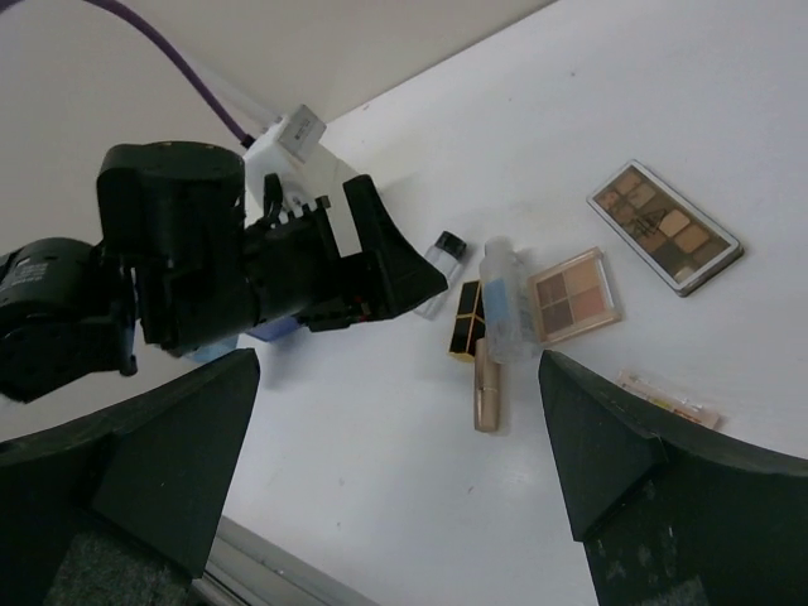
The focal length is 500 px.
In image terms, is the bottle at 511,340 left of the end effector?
No.
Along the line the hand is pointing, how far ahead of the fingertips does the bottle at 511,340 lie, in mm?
152 mm.
